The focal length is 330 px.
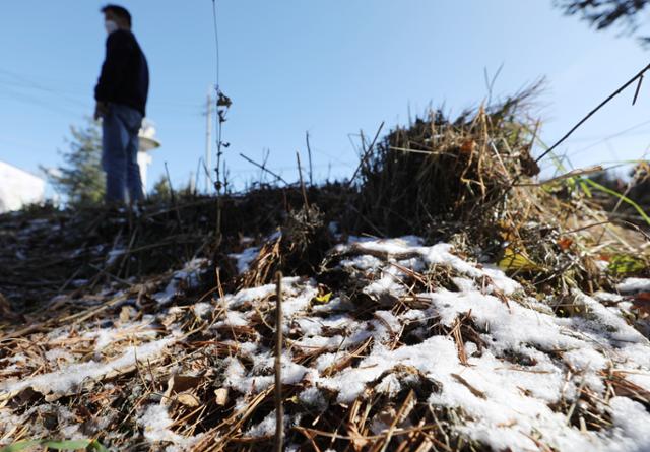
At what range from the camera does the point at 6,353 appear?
1.26m

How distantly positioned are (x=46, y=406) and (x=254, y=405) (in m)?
0.65

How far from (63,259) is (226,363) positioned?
6.15 feet

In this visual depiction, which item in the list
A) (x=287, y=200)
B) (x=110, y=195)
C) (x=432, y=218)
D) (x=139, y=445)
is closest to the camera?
(x=139, y=445)

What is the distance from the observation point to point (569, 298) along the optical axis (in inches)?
48.1

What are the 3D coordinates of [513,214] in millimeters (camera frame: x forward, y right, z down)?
(1644, 938, -56)

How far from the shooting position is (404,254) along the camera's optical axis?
142 cm

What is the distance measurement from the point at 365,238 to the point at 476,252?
546mm

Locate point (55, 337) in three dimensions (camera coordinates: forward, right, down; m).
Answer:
(1.37, -1.12, 0.46)

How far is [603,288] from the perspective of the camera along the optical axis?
1.41m

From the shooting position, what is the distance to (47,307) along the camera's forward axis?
1669 mm

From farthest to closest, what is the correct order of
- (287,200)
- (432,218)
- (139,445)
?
(287,200), (432,218), (139,445)

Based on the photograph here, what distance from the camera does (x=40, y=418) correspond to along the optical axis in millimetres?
939

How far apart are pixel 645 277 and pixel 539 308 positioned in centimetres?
75

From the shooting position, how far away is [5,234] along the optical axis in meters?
2.73

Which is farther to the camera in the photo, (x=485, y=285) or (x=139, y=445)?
(x=485, y=285)

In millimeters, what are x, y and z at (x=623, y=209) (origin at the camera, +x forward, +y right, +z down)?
(3168, 2860, -156)

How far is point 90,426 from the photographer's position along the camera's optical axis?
898mm

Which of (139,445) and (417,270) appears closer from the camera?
(139,445)

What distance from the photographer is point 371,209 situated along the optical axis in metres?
1.92

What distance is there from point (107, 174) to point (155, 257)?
68.5 inches

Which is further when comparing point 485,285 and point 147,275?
point 147,275

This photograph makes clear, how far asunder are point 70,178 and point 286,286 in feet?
86.0
